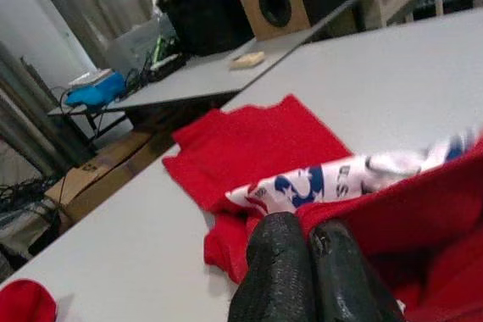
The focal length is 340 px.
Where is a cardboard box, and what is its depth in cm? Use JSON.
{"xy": [91, 182], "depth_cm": 107.1}
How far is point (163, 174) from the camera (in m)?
0.544
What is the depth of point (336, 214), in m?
0.114
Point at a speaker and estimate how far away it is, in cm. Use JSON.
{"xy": [272, 17], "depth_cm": 91.7}
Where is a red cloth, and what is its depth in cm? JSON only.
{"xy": [27, 305], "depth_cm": 35.1}
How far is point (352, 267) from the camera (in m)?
0.066
